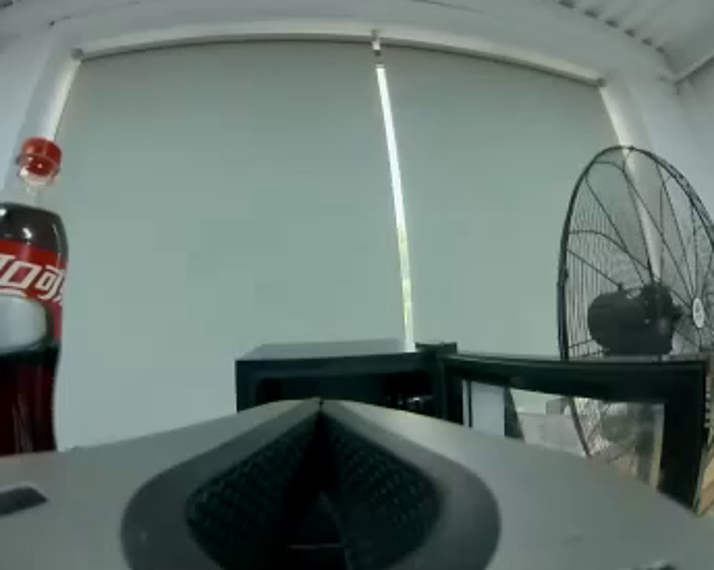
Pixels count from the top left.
Camera-to-pixel column 189, row 349 range? Answer in a sentence.
=> It's 1.17 m away.
Which sits further from the lens, pixel column 301, row 278 or pixel column 48, row 175? Answer in a sentence.
=> It's pixel column 301, row 278.
Find the depth of pixel column 241, row 322. Tell me briefly.
=> Looks like 1.22 m.
please estimate depth for pixel column 121, row 106
Tell me briefly.
=> 1.21 m.
Estimate the distance between the camera and pixel column 206, row 135. Answer in a sentence.
=> Its depth is about 1.27 m.
How far does pixel column 131, row 355 lie from the point of view of this shot? Tell me briefly.
=> 1.12 m.
